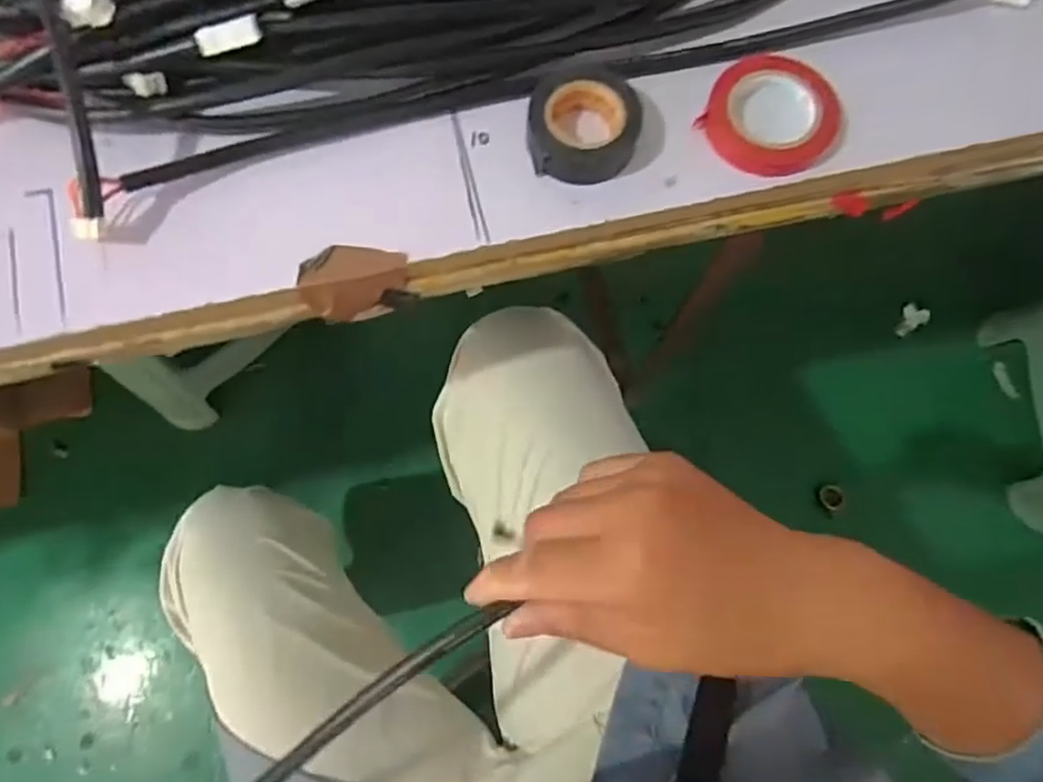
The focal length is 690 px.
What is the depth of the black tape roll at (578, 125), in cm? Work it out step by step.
Edge pixels: (584, 66), (584, 185)
True size ≈ 5.6 cm
Size in pixels = 185 - 66 = 119 px
Distance = focal length × true size / size in pixels = 690 × 5.6 / 119 = 32.5 cm
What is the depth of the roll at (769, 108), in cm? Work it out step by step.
Edge pixels: (695, 120), (844, 120)
True size ≈ 7.1 cm
Size in pixels = 844 - 695 = 149 px
Distance = focal length × true size / size in pixels = 690 × 7.1 / 149 = 32.9 cm
